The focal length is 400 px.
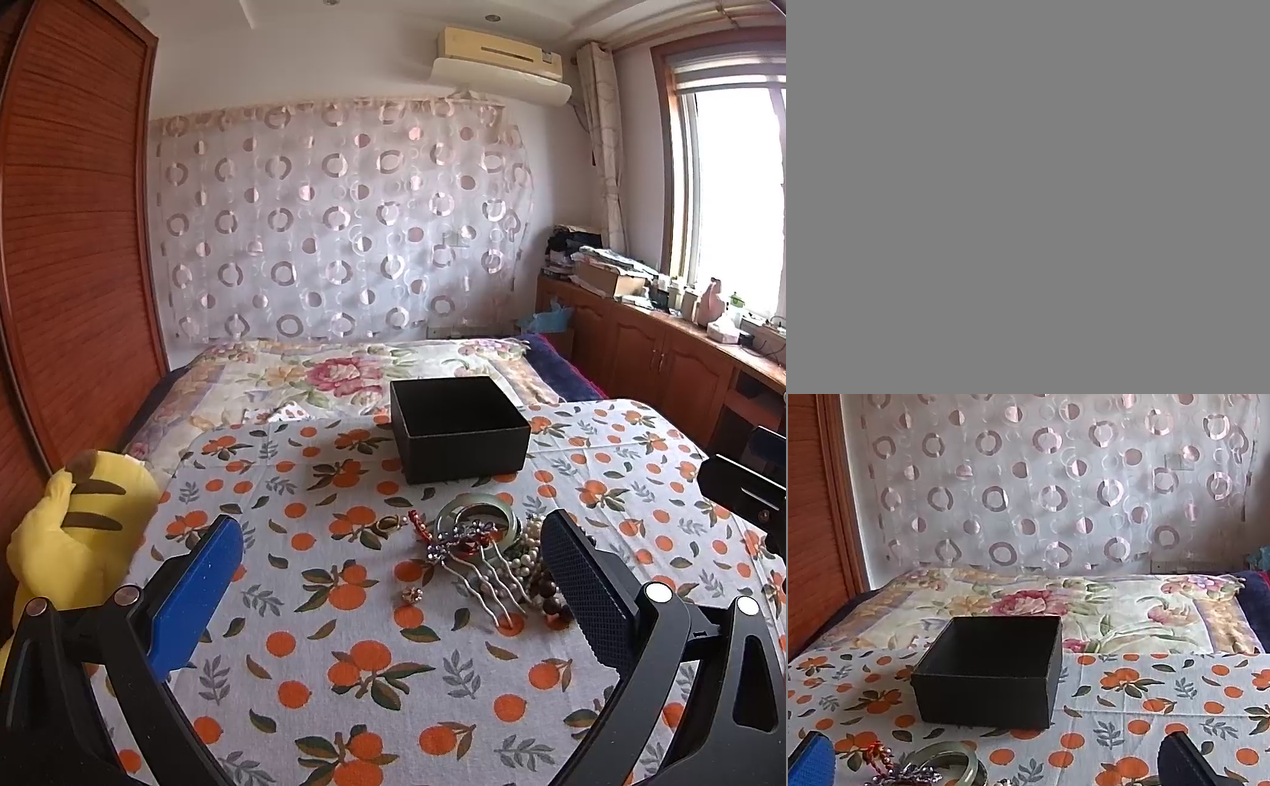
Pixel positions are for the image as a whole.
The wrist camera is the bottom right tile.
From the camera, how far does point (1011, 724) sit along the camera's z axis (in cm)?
34.9

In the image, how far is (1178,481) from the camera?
6.645 feet

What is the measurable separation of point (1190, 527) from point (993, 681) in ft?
6.659

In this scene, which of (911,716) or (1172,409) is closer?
(911,716)

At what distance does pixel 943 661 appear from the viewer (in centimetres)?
41.7

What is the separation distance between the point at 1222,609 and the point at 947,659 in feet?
3.436

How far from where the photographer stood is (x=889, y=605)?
1.314 metres

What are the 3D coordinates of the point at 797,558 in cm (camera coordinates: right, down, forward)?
(-74.4, -11.6, 113.9)

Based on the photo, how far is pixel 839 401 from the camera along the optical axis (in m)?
2.083

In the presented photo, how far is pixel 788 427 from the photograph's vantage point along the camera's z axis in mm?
1059

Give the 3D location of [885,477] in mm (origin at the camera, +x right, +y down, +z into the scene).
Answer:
(-857, -700, 2260)

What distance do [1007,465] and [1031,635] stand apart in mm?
1862

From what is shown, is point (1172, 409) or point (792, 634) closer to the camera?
point (792, 634)

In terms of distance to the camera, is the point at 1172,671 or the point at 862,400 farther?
the point at 862,400

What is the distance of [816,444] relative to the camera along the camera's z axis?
1220mm

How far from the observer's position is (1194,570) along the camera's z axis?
2.144 m

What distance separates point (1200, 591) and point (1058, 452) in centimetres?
115.1
